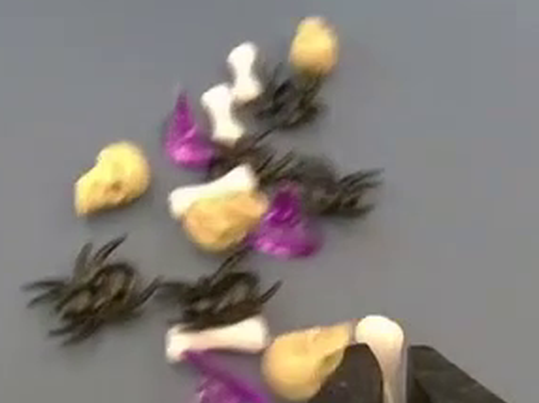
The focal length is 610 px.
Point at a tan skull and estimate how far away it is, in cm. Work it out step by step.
Position in the image: (302, 360)
Endpoints: (272, 391), (329, 326)
Size in pixels = sqrt((329 - 272)^2 + (391 - 326)^2) = 86 px
Real size ≈ 2.1 cm
Depth = focal length * real size / size in pixels = 610 * 2.1 / 86 = 14.9 cm
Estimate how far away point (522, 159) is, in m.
0.204
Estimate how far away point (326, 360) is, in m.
0.147
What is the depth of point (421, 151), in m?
0.202
